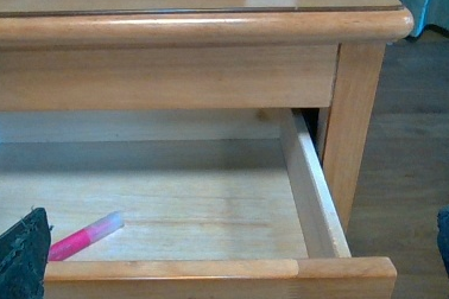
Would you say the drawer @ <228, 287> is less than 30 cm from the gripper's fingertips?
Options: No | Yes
Yes
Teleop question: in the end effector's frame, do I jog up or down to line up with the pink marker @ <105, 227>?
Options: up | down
down
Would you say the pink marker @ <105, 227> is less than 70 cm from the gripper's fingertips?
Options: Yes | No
Yes
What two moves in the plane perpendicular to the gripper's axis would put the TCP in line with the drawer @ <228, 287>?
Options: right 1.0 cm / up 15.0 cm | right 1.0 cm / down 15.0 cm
right 1.0 cm / down 15.0 cm
